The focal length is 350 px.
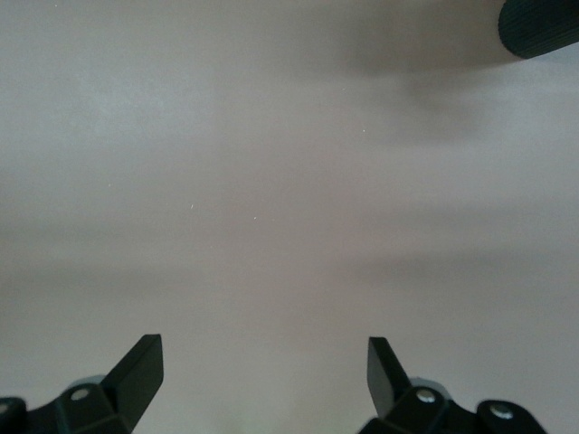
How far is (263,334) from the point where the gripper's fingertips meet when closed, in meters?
0.452

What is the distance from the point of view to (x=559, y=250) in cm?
55.6

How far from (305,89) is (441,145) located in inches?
8.69

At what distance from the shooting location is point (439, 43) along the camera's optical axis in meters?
0.494

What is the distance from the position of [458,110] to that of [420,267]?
0.808 feet

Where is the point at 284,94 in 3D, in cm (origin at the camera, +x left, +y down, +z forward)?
(1.1, -18.1, 51.1)

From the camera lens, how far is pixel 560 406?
61.4cm

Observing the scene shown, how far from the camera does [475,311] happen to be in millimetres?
579

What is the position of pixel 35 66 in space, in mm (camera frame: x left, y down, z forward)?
(373, -221, 505)

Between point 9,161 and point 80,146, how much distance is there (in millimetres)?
116

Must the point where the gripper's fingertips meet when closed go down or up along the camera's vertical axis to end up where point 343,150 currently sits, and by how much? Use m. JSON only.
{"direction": "up", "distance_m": 0.162}

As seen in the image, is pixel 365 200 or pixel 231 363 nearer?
pixel 365 200

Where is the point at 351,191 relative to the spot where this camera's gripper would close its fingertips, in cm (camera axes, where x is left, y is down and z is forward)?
(-10.3, -10.2, 37.6)

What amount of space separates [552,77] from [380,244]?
346 mm

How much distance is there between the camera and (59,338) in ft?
1.963

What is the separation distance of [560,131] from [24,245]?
854 millimetres

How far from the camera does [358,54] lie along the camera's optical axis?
498 millimetres

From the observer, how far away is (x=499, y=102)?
510 millimetres

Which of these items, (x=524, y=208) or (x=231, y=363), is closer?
(x=524, y=208)

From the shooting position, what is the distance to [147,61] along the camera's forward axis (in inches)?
19.78

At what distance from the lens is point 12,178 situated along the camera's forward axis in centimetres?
54.0

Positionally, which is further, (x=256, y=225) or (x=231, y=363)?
(x=231, y=363)

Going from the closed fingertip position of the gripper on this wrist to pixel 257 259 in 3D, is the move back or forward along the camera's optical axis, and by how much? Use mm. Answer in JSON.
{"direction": "forward", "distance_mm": 401}

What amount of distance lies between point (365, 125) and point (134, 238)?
0.402 metres

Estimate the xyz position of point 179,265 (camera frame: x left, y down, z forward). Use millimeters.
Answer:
(182, 76, 568)
